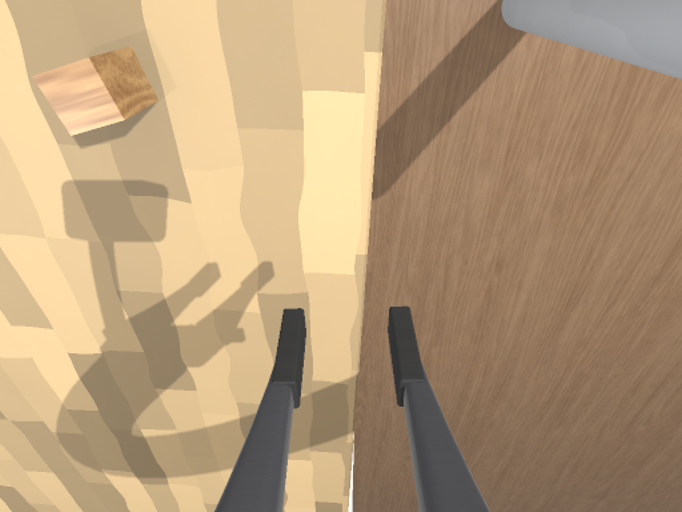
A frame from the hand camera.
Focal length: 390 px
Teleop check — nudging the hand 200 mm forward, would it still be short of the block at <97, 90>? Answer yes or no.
no

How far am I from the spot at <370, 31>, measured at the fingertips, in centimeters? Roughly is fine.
15 cm

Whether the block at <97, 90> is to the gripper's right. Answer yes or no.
no

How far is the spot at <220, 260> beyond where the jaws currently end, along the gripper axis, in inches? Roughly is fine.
5 in

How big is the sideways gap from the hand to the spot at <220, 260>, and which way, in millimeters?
left 91 mm

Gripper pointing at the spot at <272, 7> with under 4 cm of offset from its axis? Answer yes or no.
no

